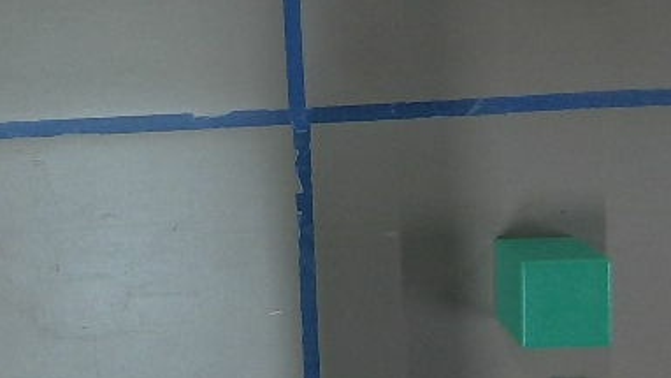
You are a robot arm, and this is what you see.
At what distance from the camera does the green block appear?
Answer:
Approximately 43.7cm.
Is the width of the green block above 3cm? True or false?
Answer:
True.
